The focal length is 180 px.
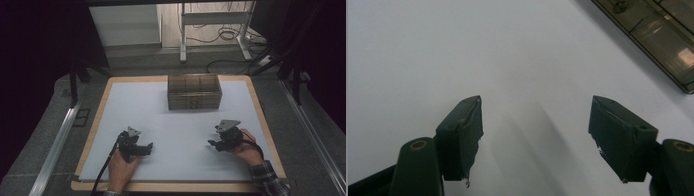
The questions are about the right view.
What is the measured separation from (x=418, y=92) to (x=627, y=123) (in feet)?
0.431

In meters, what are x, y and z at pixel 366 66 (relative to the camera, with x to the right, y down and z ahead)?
(-0.112, -0.023, 0.129)

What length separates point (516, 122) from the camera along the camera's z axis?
0.438 feet

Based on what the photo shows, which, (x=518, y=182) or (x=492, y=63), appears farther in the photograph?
(x=492, y=63)

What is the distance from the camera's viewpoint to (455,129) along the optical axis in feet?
0.215

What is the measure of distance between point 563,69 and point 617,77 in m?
0.055

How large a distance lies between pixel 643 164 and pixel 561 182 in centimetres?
6.7

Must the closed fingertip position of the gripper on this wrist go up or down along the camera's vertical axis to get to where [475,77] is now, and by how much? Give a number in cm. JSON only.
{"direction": "up", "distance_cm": 2.3}

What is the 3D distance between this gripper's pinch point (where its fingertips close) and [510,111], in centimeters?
3.0

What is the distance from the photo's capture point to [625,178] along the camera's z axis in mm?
70

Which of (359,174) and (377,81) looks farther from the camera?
(377,81)

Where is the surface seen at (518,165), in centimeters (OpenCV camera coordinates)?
(-0.1, 4.7, 12.2)

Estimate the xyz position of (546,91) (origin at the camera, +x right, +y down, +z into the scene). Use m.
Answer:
(0.021, -0.005, 0.149)

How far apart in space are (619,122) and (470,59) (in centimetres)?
11.9

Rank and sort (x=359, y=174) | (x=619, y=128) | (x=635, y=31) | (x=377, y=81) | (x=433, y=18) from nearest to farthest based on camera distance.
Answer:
(x=619, y=128) → (x=359, y=174) → (x=377, y=81) → (x=433, y=18) → (x=635, y=31)

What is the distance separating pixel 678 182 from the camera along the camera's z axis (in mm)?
51

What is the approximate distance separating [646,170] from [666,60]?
0.518 ft

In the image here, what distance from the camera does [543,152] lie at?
0.129m

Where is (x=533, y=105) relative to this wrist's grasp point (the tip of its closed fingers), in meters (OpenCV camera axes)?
(0.001, 0.000, 0.029)

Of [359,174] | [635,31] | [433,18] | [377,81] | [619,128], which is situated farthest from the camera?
[635,31]

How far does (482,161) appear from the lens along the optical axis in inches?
4.68

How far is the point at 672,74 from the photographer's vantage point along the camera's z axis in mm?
175

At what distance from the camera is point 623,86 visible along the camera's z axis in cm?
16.5

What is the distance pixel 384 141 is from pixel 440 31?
0.317 feet

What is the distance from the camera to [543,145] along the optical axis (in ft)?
0.429

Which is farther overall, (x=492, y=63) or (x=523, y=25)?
(x=523, y=25)

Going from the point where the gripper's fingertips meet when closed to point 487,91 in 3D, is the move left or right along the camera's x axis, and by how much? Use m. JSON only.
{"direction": "left", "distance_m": 0.035}
